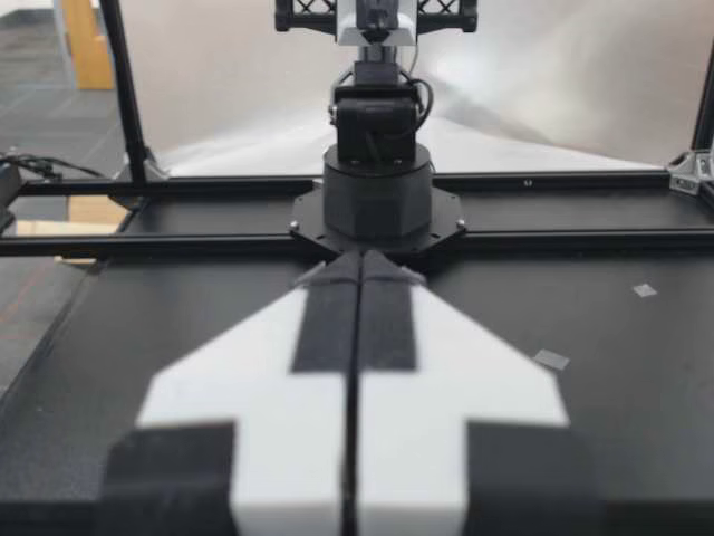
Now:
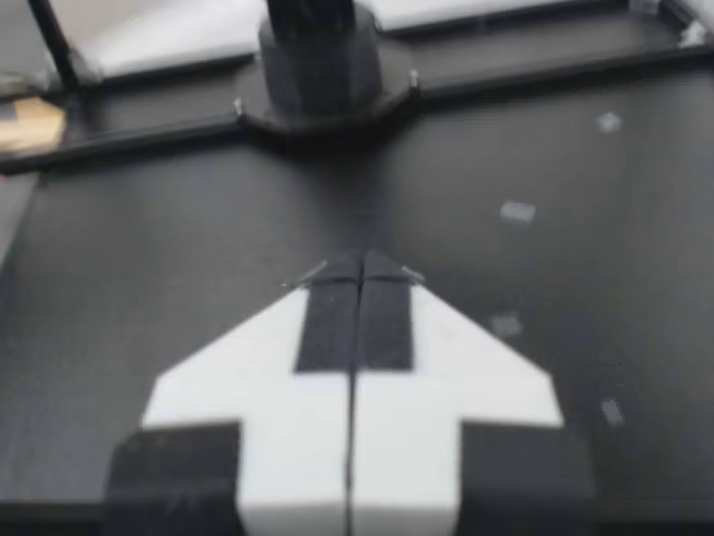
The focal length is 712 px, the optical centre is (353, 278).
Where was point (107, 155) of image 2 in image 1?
[161, 253]
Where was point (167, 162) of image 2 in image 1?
[217, 267]
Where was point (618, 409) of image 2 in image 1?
out of view
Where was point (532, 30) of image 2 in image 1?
[575, 201]
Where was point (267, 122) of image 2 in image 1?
[317, 242]
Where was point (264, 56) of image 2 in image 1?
[326, 180]
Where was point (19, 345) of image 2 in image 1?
[45, 411]
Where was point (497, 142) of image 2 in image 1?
[534, 293]
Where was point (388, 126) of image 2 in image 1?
[431, 265]
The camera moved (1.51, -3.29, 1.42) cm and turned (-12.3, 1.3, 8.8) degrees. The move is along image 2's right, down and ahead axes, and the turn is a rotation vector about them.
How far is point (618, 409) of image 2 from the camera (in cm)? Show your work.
In image 1: out of view, so can't triangulate
Depth ~ 46.3 cm
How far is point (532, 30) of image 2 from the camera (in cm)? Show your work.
In image 1: (575, 201)
Lens distortion: small
Without the rotation = (575, 201) rotated by (12.3, -1.3, -8.8) degrees = (542, 8)
Parallax in y = 8 - 30 = -22 px
Pixels from centre = 8 - 278 = -270 px
Depth = (focal length * move down - pixels from centre * move ahead) / parallax = (712 * (-3.29) - (-270) * 1.42) / (-22) = (-2342.48 - (-383.4)) / (-22) = -1959.08 / (-22) = 89.0 cm
